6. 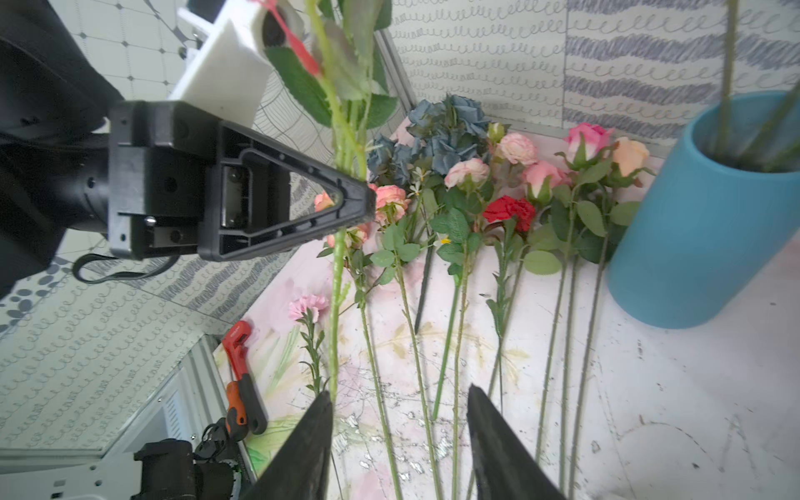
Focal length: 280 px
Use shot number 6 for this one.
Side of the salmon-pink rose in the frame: right.
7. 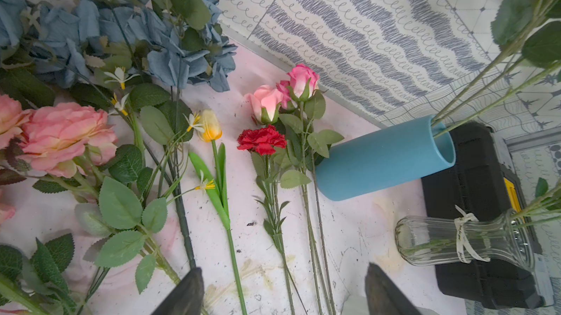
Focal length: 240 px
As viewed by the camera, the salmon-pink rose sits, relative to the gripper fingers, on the left.
